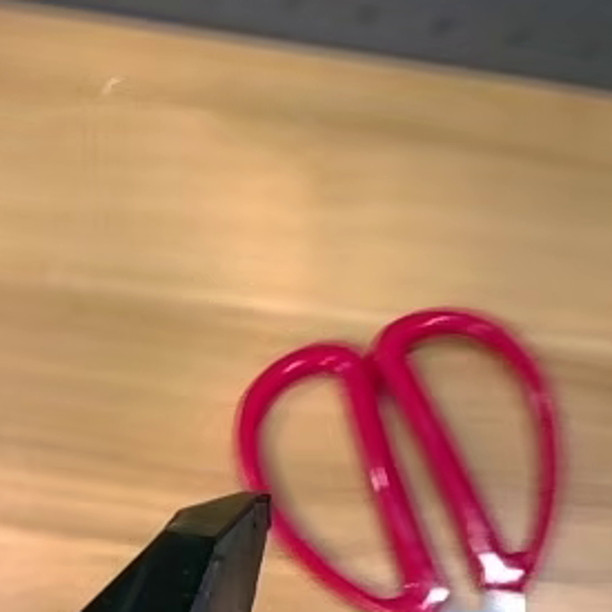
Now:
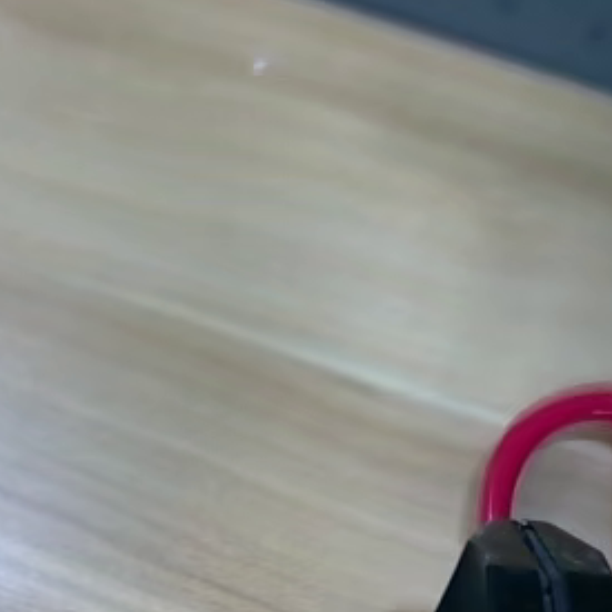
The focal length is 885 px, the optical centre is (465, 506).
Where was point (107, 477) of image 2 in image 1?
[73, 412]
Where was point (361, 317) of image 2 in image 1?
[235, 261]
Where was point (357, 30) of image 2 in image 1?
[183, 44]
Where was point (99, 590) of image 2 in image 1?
[87, 491]
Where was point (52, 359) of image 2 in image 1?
[8, 337]
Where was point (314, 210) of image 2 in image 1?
[182, 189]
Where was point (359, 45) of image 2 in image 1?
[188, 56]
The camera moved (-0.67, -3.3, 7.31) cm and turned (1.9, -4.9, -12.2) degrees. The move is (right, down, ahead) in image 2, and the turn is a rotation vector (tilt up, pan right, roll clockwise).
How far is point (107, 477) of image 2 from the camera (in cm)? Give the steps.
Same point in image 1: (73, 412)
Lens distortion: small
Without the rotation = (73, 412) rotated by (-1.9, 4.9, 12.2) degrees = (186, 374)
Disparity in y = 374 - 477 = -103 px
Pixels from centre = 374 - 506 = -132 px
Depth = (focal length * move down - pixels from centre * move ahead) / disparity = (885 * (-3.3) - (-132) * 7.31) / (-103) = (-2920.5 - (-964.92)) / (-103) = -1955.58 / (-103) = 19.0 cm
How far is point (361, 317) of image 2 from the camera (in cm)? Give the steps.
Same point in image 1: (235, 261)
Lens distortion: small
Without the rotation = (235, 261) rotated by (-1.9, 4.9, 12.2) degrees = (367, 262)
Disparity in y = 262 - 317 = -55 px
Pixels from centre = 262 - 506 = -244 px
Depth = (focal length * move down - pixels from centre * move ahead) / disparity = (885 * (-3.3) - (-244) * 7.31) / (-55) = (-2920.5 - (-1783.64)) / (-55) = -1136.86 / (-55) = 20.7 cm
